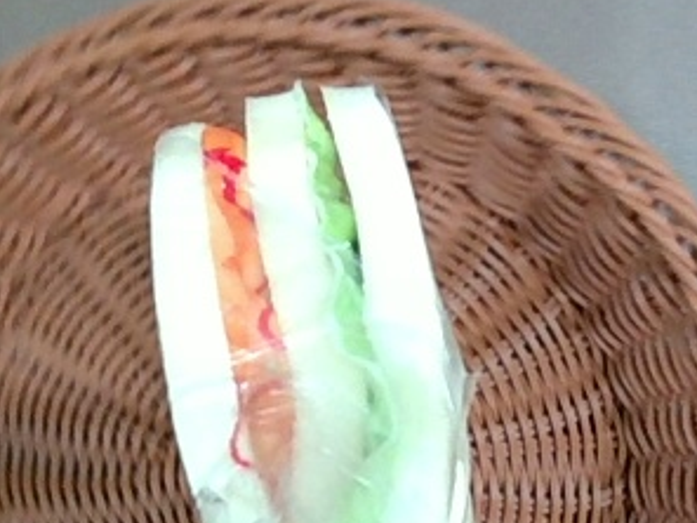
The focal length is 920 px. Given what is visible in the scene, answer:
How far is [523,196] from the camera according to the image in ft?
0.898

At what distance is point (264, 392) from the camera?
0.149 meters

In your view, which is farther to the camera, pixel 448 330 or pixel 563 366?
pixel 563 366

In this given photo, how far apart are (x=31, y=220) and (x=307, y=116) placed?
151mm

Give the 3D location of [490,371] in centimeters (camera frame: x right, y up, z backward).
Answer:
(4.5, -3.4, -28.1)

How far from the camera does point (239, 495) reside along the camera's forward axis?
145 millimetres

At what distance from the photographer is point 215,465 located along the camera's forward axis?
14.7 centimetres

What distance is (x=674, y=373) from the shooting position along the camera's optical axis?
258mm

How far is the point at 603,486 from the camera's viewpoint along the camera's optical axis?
11.25 inches

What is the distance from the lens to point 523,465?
0.284 meters

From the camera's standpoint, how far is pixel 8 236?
293 mm

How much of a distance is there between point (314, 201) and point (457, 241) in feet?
0.429

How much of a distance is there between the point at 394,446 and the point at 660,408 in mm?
149

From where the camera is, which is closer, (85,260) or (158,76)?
(158,76)

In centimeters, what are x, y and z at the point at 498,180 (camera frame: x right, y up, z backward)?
(4.5, 2.4, -27.6)

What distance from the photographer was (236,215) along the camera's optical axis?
0.163 m

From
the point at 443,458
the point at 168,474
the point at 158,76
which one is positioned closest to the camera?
the point at 443,458

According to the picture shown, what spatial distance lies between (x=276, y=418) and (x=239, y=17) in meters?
0.144

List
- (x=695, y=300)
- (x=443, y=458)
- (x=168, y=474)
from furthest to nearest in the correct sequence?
1. (x=168, y=474)
2. (x=695, y=300)
3. (x=443, y=458)

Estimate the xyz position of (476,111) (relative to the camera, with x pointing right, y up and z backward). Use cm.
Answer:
(3.6, 4.1, -25.7)

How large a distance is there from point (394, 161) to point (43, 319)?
17.7 cm

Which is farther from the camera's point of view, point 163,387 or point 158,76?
point 163,387
